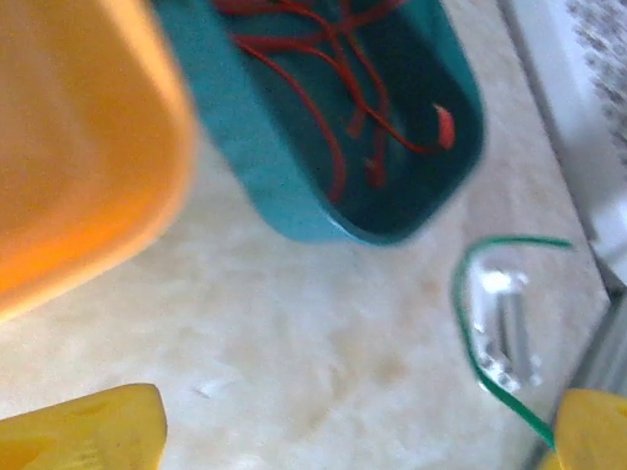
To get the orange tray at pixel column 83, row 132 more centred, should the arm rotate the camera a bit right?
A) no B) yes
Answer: A) no
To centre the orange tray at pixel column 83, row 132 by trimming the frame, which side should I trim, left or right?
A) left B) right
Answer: B) right
